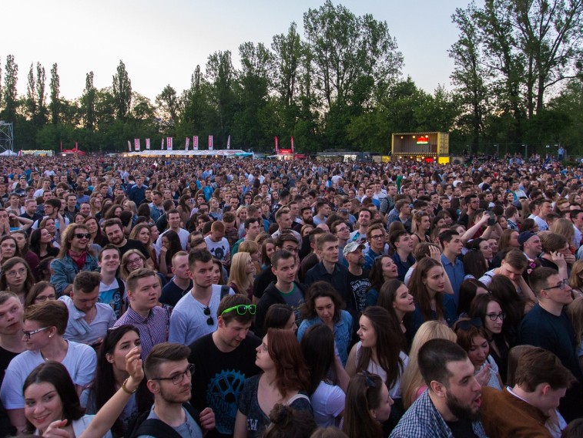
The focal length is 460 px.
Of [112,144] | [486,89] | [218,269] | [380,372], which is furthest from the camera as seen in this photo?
[112,144]

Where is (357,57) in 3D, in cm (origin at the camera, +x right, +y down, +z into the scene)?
(716, -1745, 5024)

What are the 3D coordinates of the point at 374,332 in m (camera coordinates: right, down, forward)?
(0.59, 0.80, 3.27)

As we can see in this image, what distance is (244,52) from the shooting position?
5895cm

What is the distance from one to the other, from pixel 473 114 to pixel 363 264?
126 ft

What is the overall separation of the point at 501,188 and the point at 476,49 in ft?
99.6

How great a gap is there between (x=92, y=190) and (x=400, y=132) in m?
30.8

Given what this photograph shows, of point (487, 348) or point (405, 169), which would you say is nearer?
point (487, 348)

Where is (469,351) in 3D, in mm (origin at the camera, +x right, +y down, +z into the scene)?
(1257, 933, 3284)

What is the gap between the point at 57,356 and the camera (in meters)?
3.18

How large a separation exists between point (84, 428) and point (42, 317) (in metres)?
0.96

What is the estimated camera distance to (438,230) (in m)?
6.89

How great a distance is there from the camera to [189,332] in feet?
12.7

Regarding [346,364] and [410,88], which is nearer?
[346,364]

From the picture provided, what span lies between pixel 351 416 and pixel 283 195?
8.11 m

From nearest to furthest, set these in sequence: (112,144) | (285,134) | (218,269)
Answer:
1. (218,269)
2. (285,134)
3. (112,144)

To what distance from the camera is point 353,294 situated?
16.1 feet

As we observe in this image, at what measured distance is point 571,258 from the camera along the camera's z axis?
554cm

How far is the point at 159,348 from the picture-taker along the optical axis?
263 centimetres

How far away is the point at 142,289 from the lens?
3675 millimetres

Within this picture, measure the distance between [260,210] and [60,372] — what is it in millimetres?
6468

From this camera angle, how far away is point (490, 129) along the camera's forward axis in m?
38.8

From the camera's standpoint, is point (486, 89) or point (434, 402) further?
point (486, 89)
